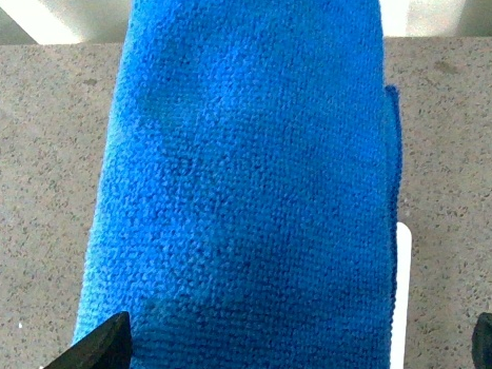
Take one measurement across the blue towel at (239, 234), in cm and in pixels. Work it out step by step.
True size: about 9.0 cm
Edge pixels: (92, 231), (394, 239)
Apparent size = sqrt((394 - 92)^2 + (239 - 231)^2) = 302 px
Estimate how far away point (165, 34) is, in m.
0.13
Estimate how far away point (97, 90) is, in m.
0.35
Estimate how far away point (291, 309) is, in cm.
10.8
